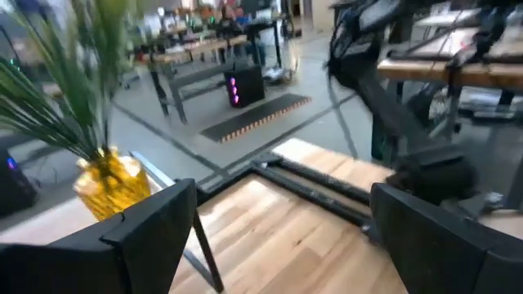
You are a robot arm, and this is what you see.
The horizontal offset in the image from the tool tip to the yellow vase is 17.3 cm to the left.
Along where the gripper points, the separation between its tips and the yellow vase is 15.2 cm.
